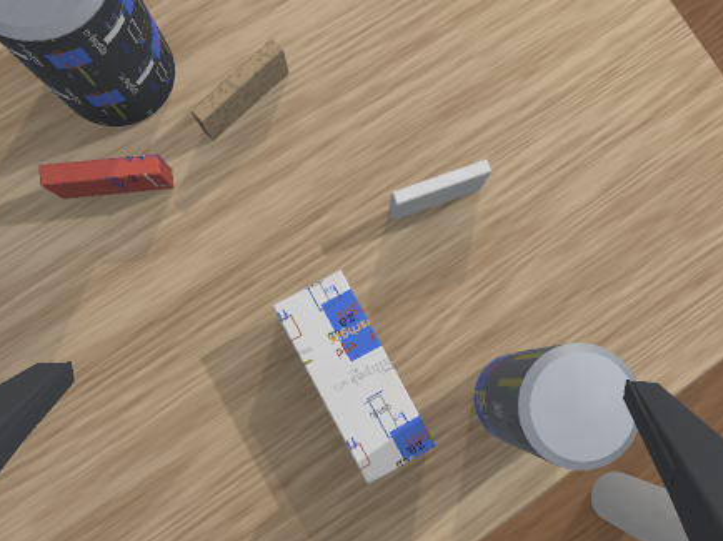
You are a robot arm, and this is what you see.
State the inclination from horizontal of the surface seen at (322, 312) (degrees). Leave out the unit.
0
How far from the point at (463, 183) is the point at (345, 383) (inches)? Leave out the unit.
5.0
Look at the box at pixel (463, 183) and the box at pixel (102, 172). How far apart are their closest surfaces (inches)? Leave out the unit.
4.9
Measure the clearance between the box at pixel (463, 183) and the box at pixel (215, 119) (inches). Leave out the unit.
3.9
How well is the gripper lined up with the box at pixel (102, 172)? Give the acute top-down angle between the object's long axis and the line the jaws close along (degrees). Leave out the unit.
9
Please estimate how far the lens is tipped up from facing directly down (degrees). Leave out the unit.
8
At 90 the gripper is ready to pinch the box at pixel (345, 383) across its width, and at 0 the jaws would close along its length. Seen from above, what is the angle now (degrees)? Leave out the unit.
59
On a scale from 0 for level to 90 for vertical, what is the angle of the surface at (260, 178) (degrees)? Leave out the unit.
0
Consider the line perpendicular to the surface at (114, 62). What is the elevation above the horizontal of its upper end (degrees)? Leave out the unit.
0
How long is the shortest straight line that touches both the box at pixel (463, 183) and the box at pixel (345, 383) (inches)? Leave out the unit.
1.8
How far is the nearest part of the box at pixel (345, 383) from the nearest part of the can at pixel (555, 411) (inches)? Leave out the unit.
1.2
